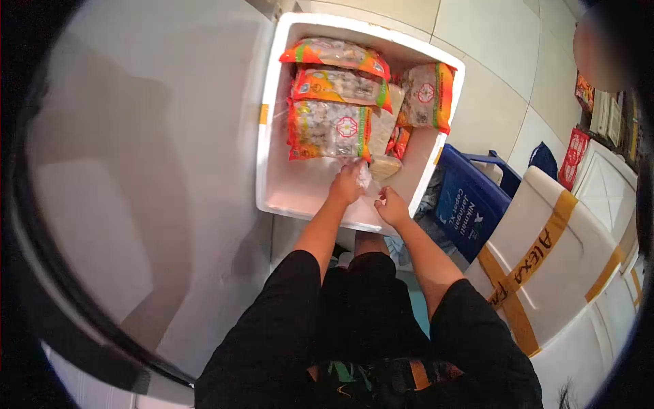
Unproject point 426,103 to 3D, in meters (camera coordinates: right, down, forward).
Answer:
(0.215, -0.236, 0.398)

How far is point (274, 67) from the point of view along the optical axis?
354mm

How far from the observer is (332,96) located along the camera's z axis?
1.320 ft

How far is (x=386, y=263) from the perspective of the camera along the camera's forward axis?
613mm

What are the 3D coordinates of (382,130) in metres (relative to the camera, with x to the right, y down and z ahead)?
(0.138, -0.211, 0.534)

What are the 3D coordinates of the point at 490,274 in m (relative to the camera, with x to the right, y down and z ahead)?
(0.385, 0.160, 0.379)

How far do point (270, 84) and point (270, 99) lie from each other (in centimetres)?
3.4

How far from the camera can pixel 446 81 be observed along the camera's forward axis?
34.0cm

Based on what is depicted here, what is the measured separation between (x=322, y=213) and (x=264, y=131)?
22.8 centimetres

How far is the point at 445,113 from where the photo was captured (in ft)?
1.20

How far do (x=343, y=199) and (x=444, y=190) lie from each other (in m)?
0.52

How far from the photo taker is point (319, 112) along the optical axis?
18.41 inches

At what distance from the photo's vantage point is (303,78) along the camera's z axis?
408 millimetres

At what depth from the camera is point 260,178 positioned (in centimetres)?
50.5

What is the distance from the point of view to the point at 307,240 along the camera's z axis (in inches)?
15.09

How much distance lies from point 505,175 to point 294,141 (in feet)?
2.88
